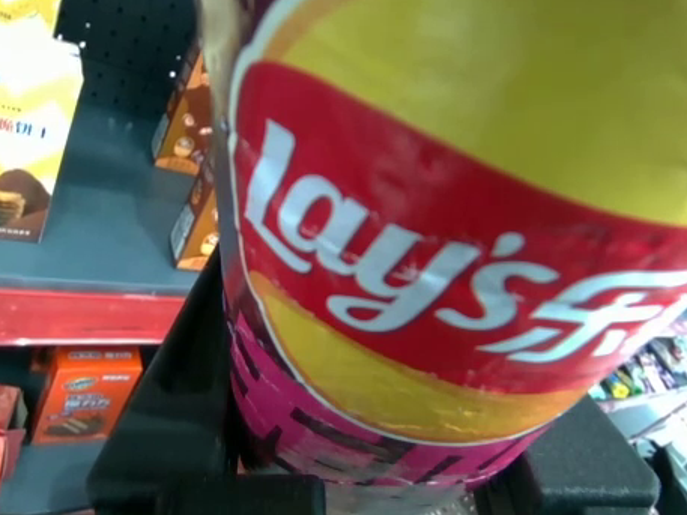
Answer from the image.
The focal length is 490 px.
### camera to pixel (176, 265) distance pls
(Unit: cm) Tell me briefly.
Along the camera's viewing axis, pixel (176, 265) is 41.1 cm out.

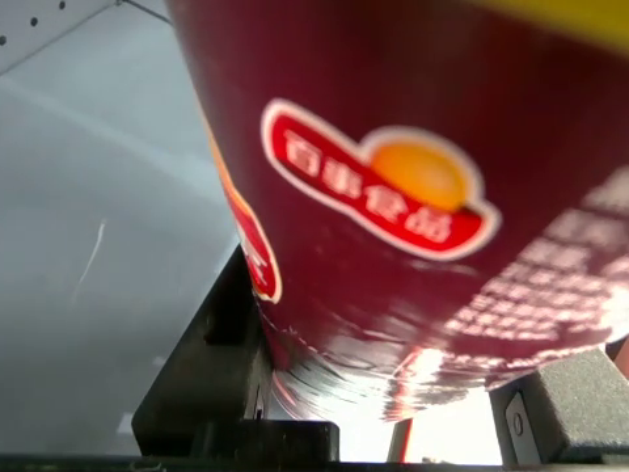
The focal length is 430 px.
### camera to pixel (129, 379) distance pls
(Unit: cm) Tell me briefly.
Along the camera's viewing axis, pixel (129, 379) is 19.2 cm out.

